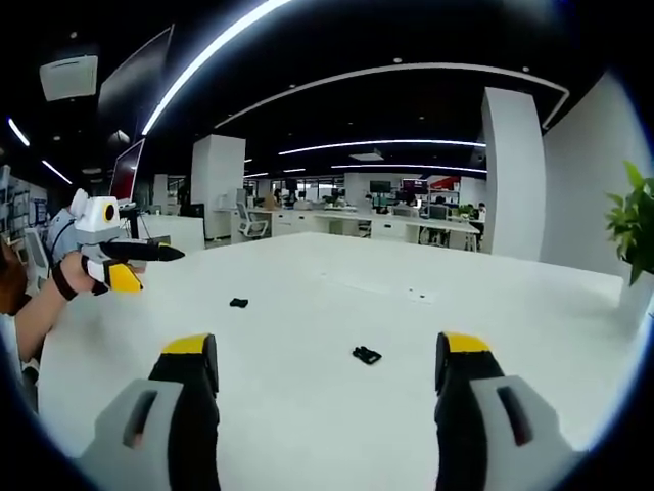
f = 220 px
How far is pixel (445,163) from where the picture was taken? I need it in meters. No need to be exact. Digits only. Answer: 4.41
Length of the straight line joining pixel (403,255) and pixel (307,404)? I need it in meters. No need to be exact. Digits only. Answer: 0.64
Pixel (193,325) to pixel (384,348), how far? I need it in meters. No need to be exact. Digits only. Answer: 0.26
What is the direct line distance between pixel (324,295) and pixel (445,163)? I need it in meters. No need to be exact. Digits only. Answer: 5.39
For this image, is the camera closer to pixel (307,404) or not, when compared with pixel (184,236)? (yes/no) Answer: yes
